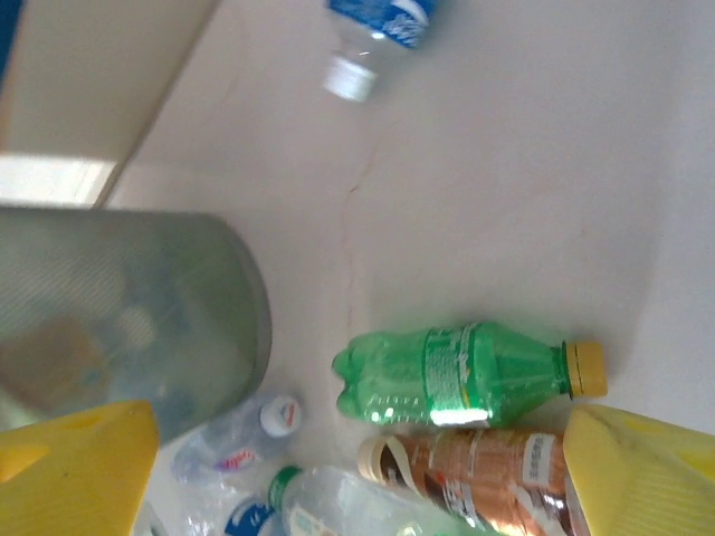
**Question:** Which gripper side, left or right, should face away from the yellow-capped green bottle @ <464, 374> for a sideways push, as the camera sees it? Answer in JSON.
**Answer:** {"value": "left"}

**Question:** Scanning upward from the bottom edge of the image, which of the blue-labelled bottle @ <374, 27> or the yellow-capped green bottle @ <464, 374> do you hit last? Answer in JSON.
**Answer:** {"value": "the blue-labelled bottle"}

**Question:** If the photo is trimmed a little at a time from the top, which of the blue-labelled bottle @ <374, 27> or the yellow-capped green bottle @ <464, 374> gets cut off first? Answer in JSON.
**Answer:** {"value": "the blue-labelled bottle"}

